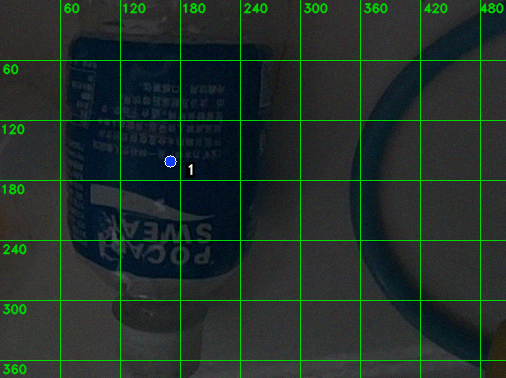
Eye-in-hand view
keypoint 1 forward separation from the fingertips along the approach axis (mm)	73
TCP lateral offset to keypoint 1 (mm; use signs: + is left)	5
